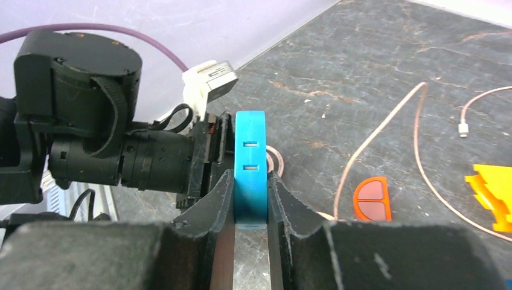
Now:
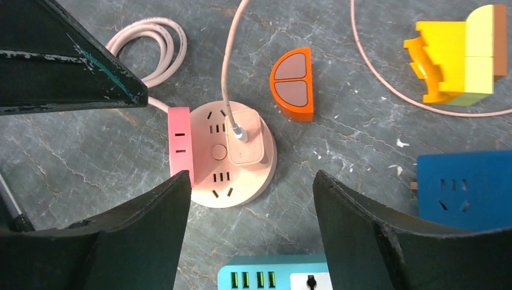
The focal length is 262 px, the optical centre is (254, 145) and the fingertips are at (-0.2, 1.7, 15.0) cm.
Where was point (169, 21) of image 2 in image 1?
[271, 148]
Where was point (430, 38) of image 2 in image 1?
[488, 178]
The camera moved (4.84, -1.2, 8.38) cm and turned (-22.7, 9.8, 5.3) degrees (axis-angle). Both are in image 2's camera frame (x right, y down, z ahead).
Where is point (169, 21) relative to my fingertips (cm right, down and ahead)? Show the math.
Same point in image 1: (271, 148)
Lens distortion: small
With the camera's turn undone = (271, 148) rotated by (22.7, -9.8, -5.3) degrees = (220, 39)
Parallax in x = 220 − 169 = 51 px
Pixels from centre = 220 − 254 = -34 px
Depth = (focal length × move right − pixels from centre × move ahead) / parallax = (262 × 4.84 − (-34) × 8.38) / 51 = (1268.08 − (-284.92)) / 51 = 1553 / 51 = 30.5 cm
Right of the camera ≈ -10.0 cm
Down from the camera ≈ -14.7 cm
Offset = (right, down, depth) − fingertips = (-10.0, -14.7, 30.5) − (-0.2, 1.7, 15.0) = (-9.8, -16.4, 15.5) cm
Would the fingertips close on that exact spot? no
